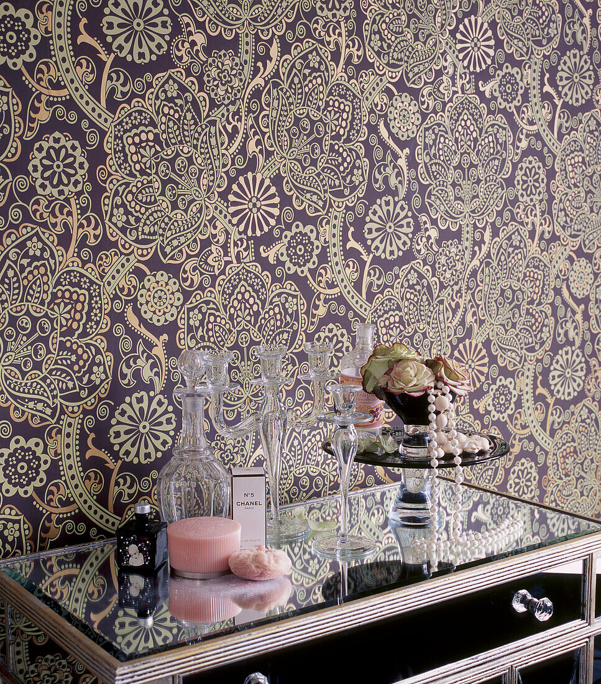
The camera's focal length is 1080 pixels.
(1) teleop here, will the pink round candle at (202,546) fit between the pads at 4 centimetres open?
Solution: no
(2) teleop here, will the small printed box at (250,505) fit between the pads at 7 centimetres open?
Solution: yes
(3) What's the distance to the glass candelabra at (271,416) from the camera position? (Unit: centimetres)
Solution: approximately 146.9 centimetres
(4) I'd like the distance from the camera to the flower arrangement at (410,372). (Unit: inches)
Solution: approximately 57.9 inches
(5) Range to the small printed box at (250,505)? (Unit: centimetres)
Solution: approximately 138.1 centimetres
